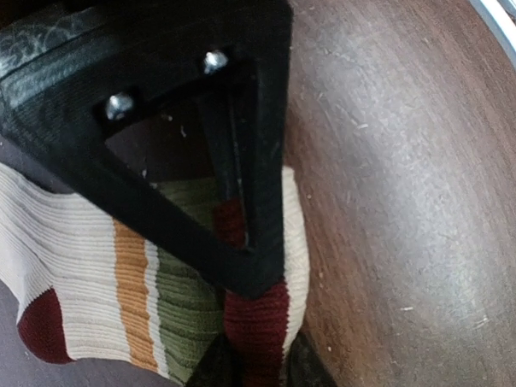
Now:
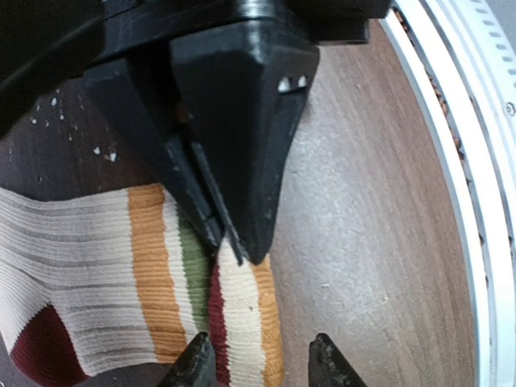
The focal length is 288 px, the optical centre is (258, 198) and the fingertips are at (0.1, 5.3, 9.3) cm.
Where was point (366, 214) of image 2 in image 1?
[458, 212]
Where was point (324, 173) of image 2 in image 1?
[397, 162]
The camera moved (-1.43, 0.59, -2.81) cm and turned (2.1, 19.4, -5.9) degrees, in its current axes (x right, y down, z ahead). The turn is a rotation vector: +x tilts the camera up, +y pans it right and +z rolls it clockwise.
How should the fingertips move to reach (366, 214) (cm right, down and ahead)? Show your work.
Same point in image 1: (458, 212)
Lens distortion: too large to triangulate
Estimated depth: about 12.8 cm
Right of the camera: about 5.1 cm
Down from the camera: about 0.8 cm
Offset = (right, down, depth) - fingertips = (5.1, 0.8, 12.8) - (0.1, 5.3, 9.3) = (5.0, -4.5, 3.5) cm
If I closed now, would that point be between the fingertips? no
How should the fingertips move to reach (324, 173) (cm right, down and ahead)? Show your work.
Same point in image 1: (397, 162)
Lens distortion: too large to triangulate
Estimated depth: about 12.8 cm
Right of the camera = (x - centre x) * depth / focal length = (324 - 258) * 12.8 / 288 = 2.9 cm
Down from the camera = (y - centre y) * depth / focal length = (173 - 198) * 12.8 / 288 = -1.1 cm
Offset = (right, down, depth) - fingertips = (2.9, -1.1, 12.8) - (0.1, 5.3, 9.3) = (2.8, -6.4, 3.5) cm
If I closed now, would that point be between the fingertips? no
